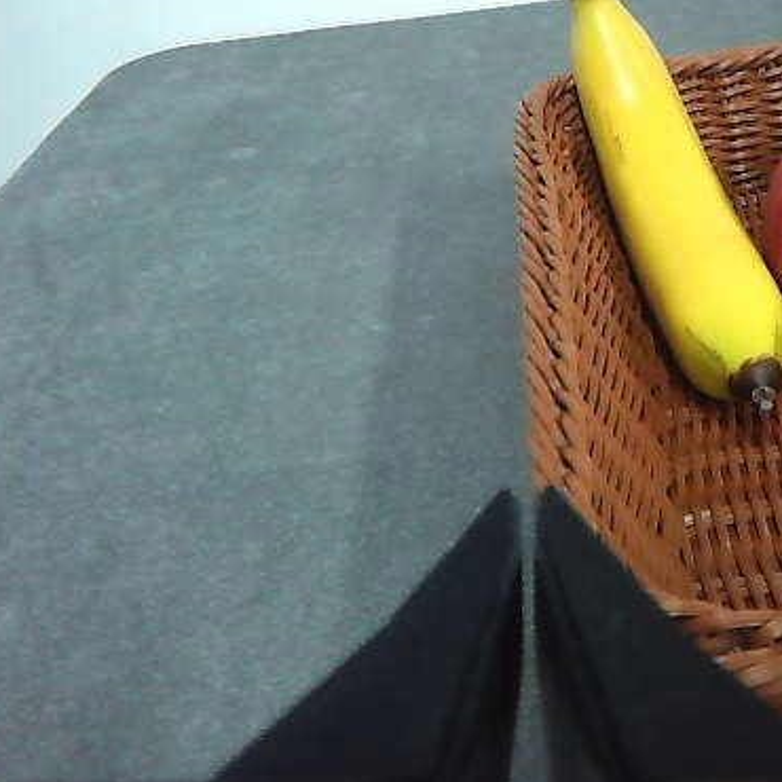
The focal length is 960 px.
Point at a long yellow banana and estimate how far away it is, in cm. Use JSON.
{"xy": [713, 294], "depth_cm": 27.6}
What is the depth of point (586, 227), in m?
0.328
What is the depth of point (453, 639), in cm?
8.5
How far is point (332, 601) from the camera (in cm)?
26.4
